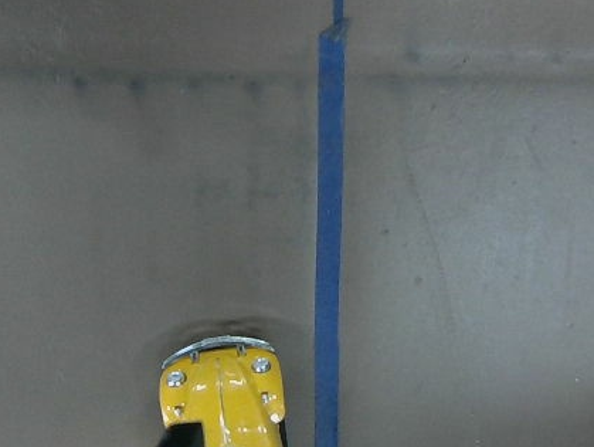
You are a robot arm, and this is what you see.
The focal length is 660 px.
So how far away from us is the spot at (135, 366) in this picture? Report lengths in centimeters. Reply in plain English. From the lens, the spot at (135, 366) is about 27.8 centimeters away.
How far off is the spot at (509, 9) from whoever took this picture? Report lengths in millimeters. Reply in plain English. The z-distance from the camera to the spot at (509, 9) is 249 millimeters.
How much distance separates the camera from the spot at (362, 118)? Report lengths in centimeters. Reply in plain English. From the lens, the spot at (362, 118) is about 25.6 centimeters away.
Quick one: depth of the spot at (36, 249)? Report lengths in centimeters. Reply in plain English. Looking through the camera, the spot at (36, 249) is about 26.0 centimeters away.
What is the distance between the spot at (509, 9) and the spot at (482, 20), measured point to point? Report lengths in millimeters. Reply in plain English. From the spot at (509, 9) to the spot at (482, 20) it is 12 millimeters.
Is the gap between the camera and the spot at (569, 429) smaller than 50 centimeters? Yep.
